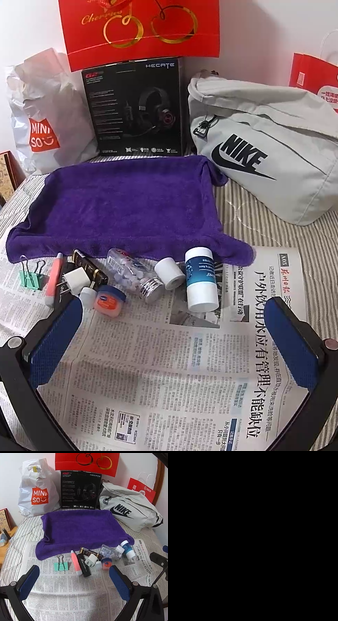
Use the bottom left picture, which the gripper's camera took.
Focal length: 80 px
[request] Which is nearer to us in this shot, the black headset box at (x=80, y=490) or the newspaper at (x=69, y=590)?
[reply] the newspaper
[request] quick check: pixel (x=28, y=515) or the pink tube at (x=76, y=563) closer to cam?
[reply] the pink tube at (x=76, y=563)
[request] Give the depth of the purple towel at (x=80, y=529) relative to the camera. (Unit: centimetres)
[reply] approximately 35.4 centimeters
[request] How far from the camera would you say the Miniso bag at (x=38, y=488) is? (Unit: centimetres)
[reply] approximately 28.0 centimeters
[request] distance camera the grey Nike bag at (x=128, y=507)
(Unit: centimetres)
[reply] approximately 37.6 centimeters
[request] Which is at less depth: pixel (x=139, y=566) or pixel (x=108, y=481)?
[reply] pixel (x=139, y=566)
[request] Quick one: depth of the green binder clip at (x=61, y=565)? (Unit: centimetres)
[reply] approximately 22.7 centimeters
